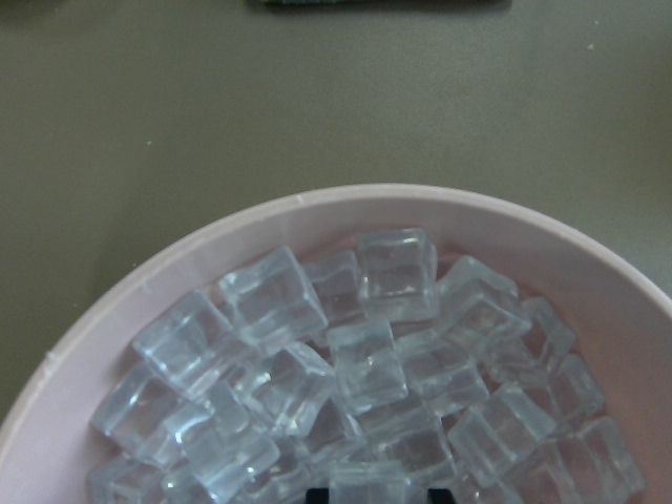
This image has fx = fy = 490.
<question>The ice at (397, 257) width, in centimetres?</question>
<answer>2.2 centimetres</answer>
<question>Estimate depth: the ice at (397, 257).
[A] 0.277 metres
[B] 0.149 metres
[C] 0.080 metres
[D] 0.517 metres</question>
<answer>B</answer>
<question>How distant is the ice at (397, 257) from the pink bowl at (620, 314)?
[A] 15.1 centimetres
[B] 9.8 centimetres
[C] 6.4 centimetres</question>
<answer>C</answer>
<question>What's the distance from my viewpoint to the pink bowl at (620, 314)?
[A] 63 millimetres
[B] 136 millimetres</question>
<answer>B</answer>
